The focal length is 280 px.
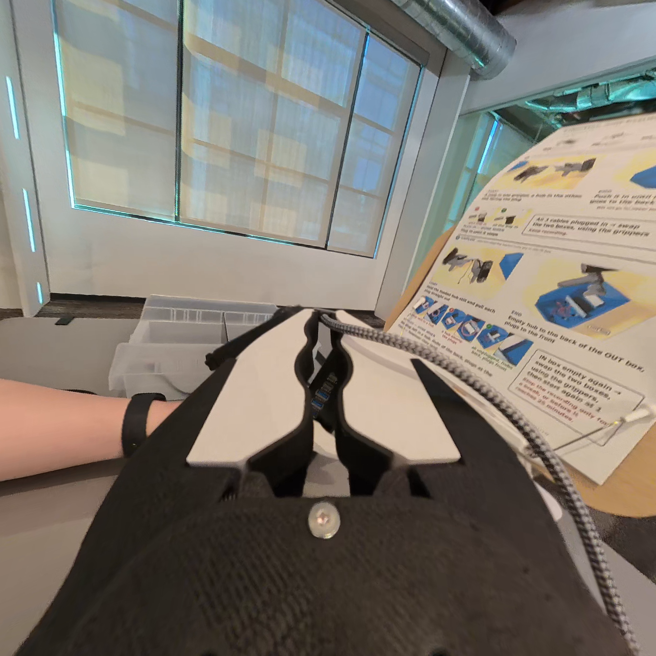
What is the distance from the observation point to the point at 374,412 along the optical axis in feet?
0.250

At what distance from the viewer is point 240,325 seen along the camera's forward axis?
600mm

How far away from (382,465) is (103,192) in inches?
116.85

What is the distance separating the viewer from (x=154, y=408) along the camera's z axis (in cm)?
27.9

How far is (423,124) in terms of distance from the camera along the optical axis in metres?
3.118

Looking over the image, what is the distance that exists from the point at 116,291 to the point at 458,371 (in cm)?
300.8

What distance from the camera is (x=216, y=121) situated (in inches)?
91.73

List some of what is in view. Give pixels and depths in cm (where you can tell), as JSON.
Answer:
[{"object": "hub", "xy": [321, 394], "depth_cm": 30.9}, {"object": "instruction sheet", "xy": [532, 284], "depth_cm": 31.1}, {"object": "clear plastic bin", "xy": [170, 347]}, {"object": "grey braided USB cable", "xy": [464, 377]}]

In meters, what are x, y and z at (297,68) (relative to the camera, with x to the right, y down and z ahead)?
(-0.269, -2.307, 2.451)

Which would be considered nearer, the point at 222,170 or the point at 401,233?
the point at 222,170

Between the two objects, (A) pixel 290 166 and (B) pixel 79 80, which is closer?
(B) pixel 79 80

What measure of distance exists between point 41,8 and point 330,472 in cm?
308.9

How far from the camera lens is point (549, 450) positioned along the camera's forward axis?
3.57 inches

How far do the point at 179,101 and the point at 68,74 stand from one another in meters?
0.667

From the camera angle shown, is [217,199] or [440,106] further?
[440,106]

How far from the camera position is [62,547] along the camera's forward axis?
0.751 ft

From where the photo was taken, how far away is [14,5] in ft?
5.405

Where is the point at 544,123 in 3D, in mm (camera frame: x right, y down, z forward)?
(2987, -2822, 3792)
